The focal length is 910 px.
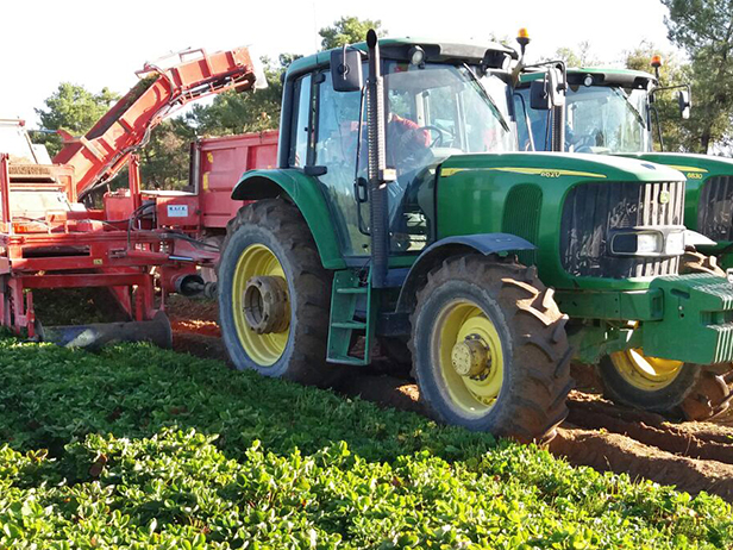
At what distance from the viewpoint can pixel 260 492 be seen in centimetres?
415

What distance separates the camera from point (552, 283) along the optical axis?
17.9 ft

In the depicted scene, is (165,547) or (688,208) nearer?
(165,547)

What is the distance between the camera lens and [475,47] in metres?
6.13

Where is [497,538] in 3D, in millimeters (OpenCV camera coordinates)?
(520, 1040, 3574)

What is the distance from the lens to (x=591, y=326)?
549cm

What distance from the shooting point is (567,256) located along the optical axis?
535 centimetres

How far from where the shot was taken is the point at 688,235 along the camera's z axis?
594cm

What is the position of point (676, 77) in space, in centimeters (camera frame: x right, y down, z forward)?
(925, -587, 2681)

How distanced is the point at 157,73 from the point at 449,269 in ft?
27.5

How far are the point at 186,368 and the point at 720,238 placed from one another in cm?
445

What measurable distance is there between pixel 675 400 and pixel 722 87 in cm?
2196

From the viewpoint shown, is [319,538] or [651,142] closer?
[319,538]

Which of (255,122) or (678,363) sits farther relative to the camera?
(255,122)

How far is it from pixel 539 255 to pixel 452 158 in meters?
0.95

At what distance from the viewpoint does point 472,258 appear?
5274 millimetres

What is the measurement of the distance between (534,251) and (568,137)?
4079mm

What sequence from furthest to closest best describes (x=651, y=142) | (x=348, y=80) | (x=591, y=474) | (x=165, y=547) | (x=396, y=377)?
(x=651, y=142)
(x=396, y=377)
(x=348, y=80)
(x=591, y=474)
(x=165, y=547)

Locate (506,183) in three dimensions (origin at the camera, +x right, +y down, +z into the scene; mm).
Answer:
(858, -558, 5547)

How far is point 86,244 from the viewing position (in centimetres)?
914

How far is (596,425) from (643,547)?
8.46 feet

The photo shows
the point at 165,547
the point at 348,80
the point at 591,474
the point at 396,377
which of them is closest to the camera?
the point at 165,547

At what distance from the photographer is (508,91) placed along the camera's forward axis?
21.1 feet
